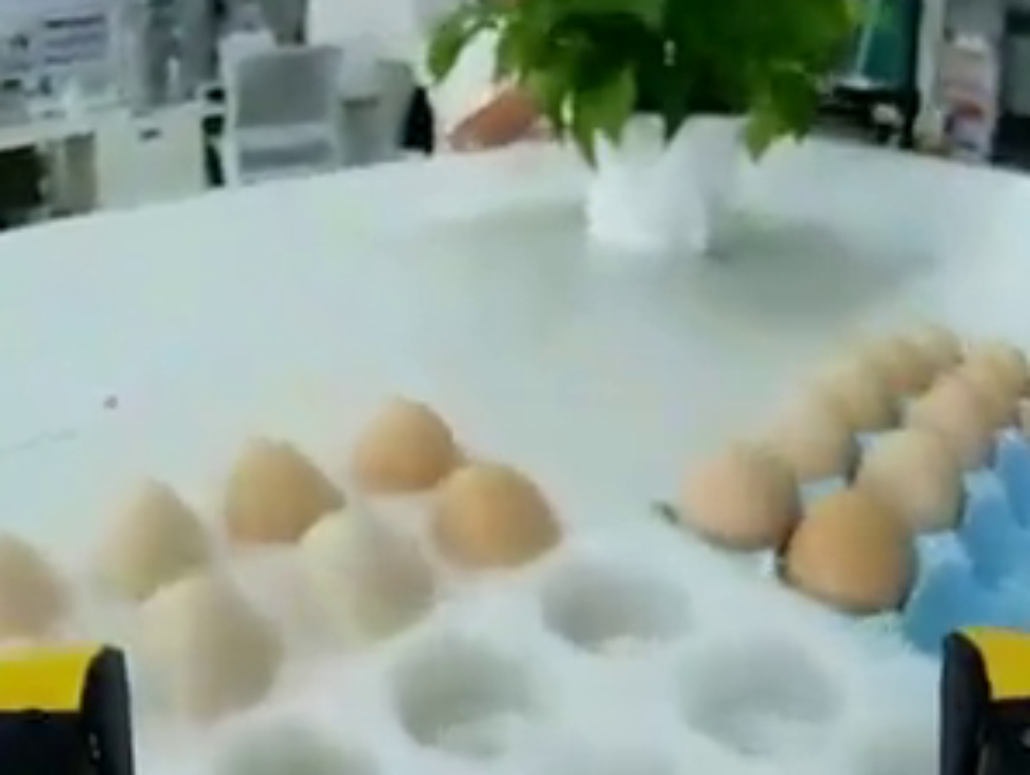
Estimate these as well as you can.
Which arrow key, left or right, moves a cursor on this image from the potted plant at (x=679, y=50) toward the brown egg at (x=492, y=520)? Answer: left
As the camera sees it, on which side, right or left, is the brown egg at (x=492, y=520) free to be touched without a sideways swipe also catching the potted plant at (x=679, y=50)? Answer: left
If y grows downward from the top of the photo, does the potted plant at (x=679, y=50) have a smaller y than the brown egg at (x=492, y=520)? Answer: yes
